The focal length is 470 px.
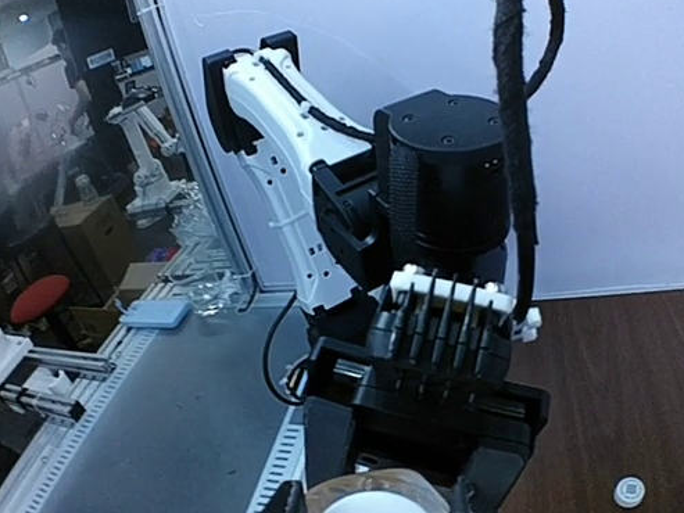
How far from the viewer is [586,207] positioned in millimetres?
608

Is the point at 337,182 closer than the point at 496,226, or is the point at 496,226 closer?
the point at 496,226

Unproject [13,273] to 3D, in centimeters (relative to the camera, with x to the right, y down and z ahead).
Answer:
(-201.2, 10.6, 239.8)

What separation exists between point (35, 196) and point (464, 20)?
128.53 inches

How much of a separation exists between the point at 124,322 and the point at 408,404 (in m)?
0.845

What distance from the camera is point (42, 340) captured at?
201.8 cm

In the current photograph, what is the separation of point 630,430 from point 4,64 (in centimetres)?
413.3

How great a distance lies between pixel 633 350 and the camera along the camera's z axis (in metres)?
0.522

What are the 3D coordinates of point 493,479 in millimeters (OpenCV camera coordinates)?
(53, 79, 148)

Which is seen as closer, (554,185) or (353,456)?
(353,456)

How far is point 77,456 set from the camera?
0.603 m

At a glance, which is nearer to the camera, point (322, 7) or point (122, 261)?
point (322, 7)

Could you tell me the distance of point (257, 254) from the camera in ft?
2.680

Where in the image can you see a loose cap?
[630,491]

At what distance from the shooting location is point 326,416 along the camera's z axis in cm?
16.7

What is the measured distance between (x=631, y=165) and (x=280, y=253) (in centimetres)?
57.6

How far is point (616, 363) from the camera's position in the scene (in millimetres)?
513

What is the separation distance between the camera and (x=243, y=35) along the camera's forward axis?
23.29 inches
